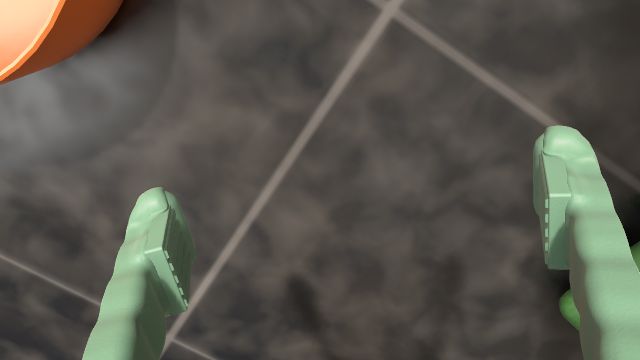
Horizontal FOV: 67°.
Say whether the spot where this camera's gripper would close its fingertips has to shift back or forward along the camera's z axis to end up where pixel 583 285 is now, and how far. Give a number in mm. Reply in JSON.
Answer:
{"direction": "back", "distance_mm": 74}

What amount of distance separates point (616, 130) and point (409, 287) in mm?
208

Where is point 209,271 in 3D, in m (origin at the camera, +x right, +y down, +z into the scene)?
(-0.099, 0.082, 0.432)

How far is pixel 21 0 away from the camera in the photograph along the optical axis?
0.336 metres

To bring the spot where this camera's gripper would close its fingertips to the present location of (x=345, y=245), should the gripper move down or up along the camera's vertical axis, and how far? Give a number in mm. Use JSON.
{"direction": "down", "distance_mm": 50}

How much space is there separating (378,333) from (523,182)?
19.2 centimetres

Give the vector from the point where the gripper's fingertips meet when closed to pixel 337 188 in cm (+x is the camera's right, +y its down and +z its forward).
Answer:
(0.3, 0.1, 21.7)

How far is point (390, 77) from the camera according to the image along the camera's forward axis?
0.354m

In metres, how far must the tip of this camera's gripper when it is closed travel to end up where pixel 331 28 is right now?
0.201

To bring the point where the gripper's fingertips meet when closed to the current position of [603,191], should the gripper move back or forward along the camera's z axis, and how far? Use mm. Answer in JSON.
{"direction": "back", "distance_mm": 49}

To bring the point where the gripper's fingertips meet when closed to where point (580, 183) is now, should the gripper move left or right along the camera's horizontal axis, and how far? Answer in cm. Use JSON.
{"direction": "right", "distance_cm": 6.0}

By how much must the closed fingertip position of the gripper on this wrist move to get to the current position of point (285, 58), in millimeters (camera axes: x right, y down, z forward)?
(-37, -95, 175)

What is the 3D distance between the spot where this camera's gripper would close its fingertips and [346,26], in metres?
0.201

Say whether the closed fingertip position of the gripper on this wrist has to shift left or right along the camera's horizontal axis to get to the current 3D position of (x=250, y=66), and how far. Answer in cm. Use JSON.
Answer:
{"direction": "left", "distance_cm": 6.3}

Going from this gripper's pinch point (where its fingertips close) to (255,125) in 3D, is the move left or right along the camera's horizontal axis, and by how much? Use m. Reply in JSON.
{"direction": "left", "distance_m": 0.062}

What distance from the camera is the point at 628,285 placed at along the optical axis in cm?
9.6

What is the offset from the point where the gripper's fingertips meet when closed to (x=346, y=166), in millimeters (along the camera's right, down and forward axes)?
(10, -17, 209)

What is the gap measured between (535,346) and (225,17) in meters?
0.401

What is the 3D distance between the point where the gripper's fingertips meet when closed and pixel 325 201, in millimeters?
223

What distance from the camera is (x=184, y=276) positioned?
16.0 centimetres
